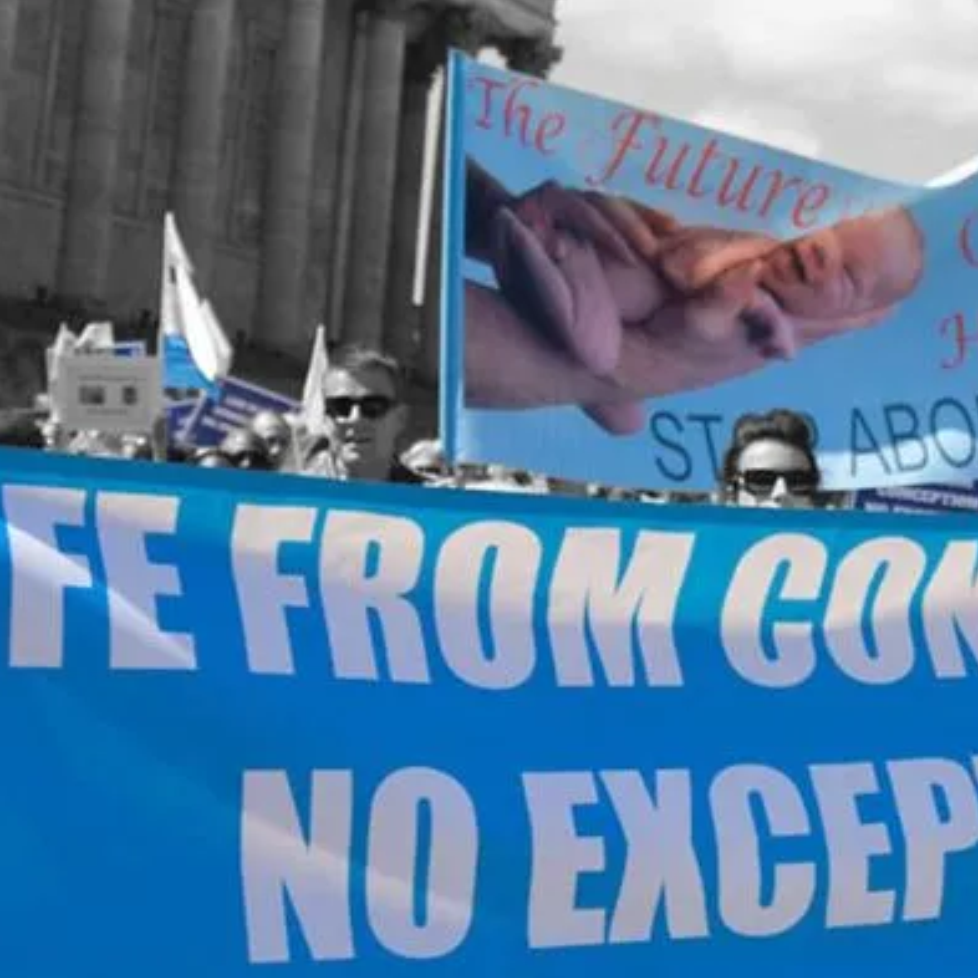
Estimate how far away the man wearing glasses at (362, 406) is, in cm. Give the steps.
Edge pixels: (356, 348), (371, 480)
Physical size: about 35.4 cm
Size in pixels = sqrt((371 - 356)^2 + (480 - 348)^2) = 133 px
Focal length: about 2230 px
Distance = focal length * physical size / size in pixels = 2230 * 35.4 / 133 = 593.5 cm
